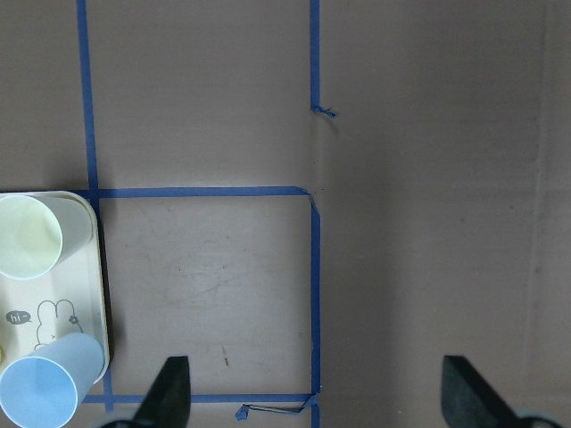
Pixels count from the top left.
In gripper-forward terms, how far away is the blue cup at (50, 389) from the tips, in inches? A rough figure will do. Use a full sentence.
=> Along the tool axis, the blue cup at (50, 389) sits beyond the tool tip by 10 in.
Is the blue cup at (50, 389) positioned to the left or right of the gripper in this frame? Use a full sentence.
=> Compared with the jaws, the blue cup at (50, 389) is off to the left.
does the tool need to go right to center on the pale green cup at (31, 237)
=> no
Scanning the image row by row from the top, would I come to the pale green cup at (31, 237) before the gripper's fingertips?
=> Yes.
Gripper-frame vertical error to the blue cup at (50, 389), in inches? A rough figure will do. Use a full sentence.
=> In the end effector's frame, the vertical correction needed to align with the blue cup at (50, 389) is 6 in down.
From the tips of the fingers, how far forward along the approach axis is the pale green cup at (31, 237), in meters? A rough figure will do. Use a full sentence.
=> Along where the gripper points, the separation between its tips and the pale green cup at (31, 237) is 0.30 m.
